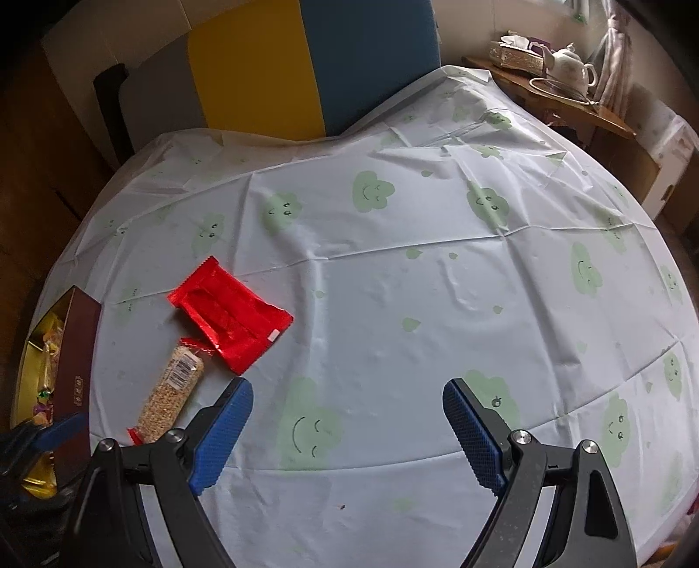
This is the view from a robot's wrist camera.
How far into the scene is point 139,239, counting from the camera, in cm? 30.7 cm
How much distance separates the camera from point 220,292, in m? 0.218 m
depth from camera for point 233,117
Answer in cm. 64.1 cm
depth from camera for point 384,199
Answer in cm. 26.1 cm
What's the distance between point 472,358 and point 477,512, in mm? 111 mm
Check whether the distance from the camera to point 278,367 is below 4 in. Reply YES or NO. NO
